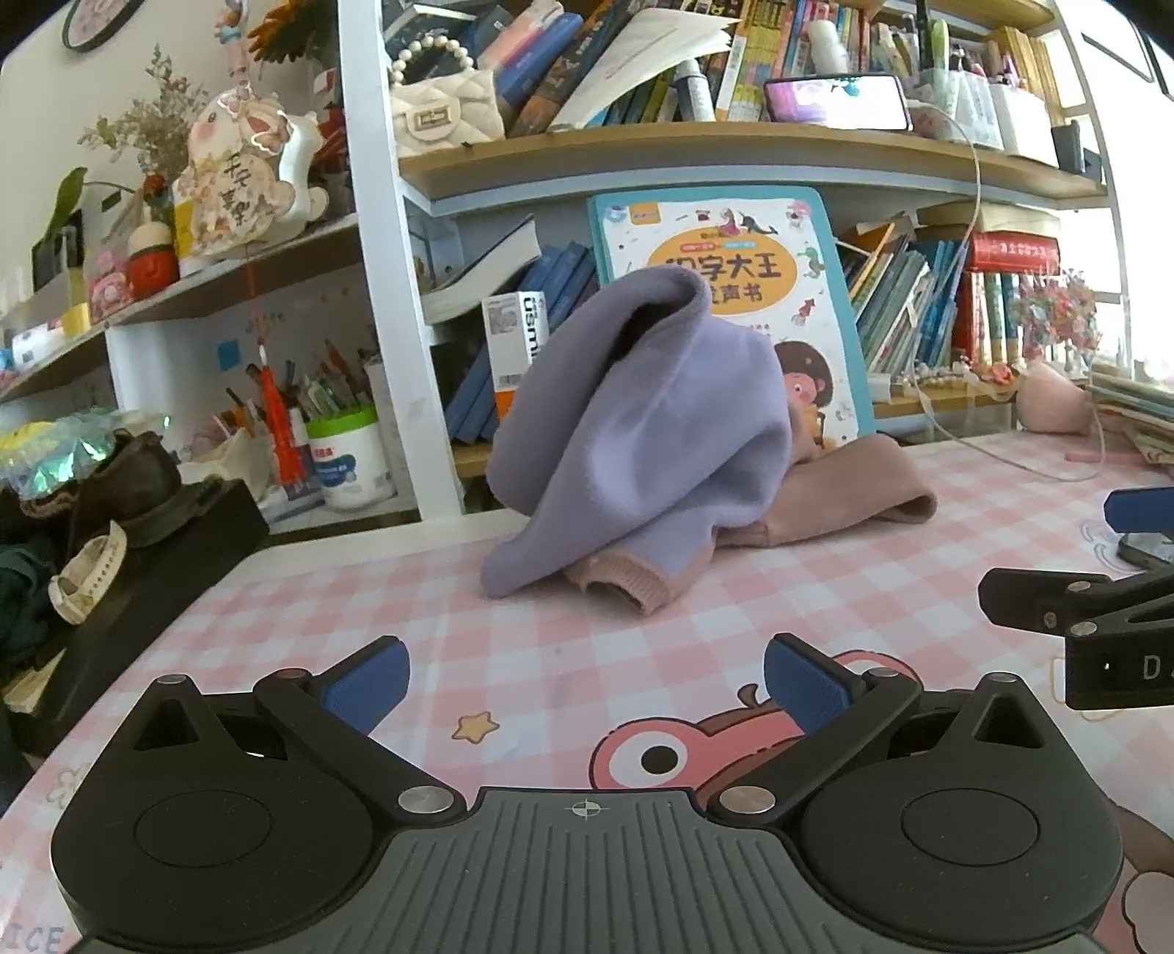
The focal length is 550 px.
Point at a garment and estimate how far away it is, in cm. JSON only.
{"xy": [646, 432], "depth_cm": 30.1}
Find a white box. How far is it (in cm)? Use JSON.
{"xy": [515, 319], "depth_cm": 45.6}
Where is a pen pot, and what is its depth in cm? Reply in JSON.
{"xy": [352, 468], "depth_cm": 52.4}
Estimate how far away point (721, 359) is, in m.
0.324
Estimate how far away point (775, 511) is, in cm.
34.9
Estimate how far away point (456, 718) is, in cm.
22.2
